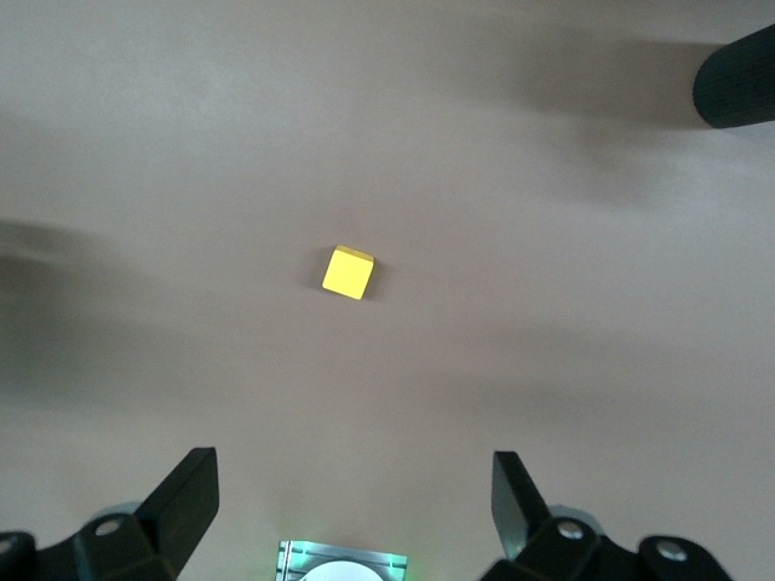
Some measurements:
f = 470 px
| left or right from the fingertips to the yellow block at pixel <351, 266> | Left. |
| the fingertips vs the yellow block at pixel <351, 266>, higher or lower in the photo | Lower. |
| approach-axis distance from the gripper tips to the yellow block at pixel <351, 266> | 408 millimeters. |
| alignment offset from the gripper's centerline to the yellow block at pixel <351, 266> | 32 millimeters left, then 43 millimeters up. |
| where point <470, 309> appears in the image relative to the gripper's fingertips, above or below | Above. |
